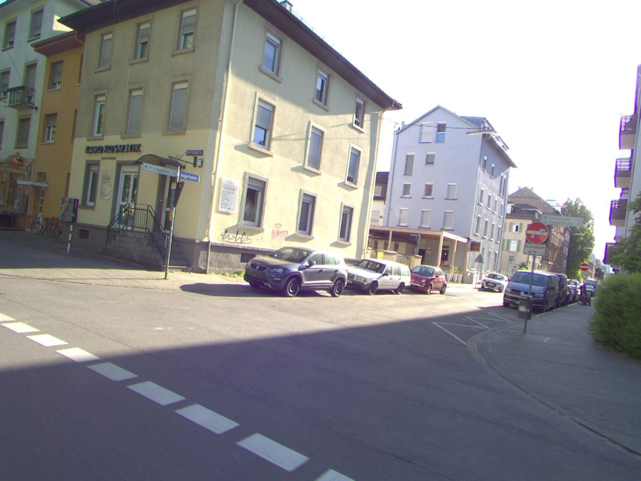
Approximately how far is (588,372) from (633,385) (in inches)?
26.1

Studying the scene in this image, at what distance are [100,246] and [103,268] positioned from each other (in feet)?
18.7

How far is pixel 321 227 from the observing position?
1934 centimetres

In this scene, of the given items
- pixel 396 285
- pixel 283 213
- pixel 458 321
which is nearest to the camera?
pixel 458 321

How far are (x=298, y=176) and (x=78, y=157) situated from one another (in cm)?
1019

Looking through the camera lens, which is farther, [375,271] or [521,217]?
[521,217]

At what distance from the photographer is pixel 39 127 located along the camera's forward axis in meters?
22.5

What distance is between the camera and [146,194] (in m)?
15.5

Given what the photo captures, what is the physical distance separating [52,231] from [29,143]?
20.6ft

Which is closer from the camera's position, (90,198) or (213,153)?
(213,153)

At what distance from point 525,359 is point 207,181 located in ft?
36.3

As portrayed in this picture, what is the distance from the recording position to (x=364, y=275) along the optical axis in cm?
1719

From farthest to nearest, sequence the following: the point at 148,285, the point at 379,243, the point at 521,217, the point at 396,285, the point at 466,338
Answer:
1. the point at 521,217
2. the point at 379,243
3. the point at 396,285
4. the point at 148,285
5. the point at 466,338

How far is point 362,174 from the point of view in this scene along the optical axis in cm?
2180

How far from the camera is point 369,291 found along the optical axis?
1723 cm

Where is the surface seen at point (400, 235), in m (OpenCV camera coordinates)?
(7.85, -0.41, 38.36)

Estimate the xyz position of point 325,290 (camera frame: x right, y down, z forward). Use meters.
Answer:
(0.17, 1.70, 13.92)

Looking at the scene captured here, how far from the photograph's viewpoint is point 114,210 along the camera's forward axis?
54.7 feet

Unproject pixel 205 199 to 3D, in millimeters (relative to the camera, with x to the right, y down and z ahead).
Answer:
(-4054, -1402, 14022)

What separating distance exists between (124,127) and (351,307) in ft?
39.3

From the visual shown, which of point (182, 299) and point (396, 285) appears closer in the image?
point (182, 299)

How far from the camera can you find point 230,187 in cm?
1481

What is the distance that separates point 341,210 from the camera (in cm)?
2051
